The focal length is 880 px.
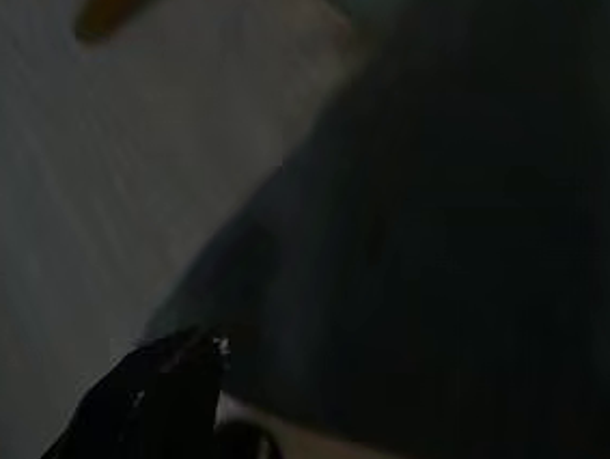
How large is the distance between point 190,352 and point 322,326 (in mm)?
30

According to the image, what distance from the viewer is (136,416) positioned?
0.09 metres

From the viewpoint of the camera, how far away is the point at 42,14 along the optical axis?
649 mm

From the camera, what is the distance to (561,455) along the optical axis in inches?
4.40

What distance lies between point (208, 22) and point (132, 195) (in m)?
0.14

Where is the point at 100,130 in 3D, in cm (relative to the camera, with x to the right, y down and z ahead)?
(-13.8, -6.7, 63.1)

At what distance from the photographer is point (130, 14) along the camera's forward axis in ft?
2.12

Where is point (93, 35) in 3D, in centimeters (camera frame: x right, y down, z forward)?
(-14.4, -13.4, 64.1)

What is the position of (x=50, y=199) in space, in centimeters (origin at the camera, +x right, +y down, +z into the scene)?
(-16.8, -2.0, 61.8)

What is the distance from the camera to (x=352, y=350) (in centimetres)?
12.7

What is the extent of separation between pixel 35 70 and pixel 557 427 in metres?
0.58

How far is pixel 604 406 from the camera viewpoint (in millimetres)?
112

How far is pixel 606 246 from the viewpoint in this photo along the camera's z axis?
0.12m

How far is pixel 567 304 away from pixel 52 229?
0.54 m

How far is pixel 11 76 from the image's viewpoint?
63.8 centimetres

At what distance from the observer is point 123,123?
631 millimetres
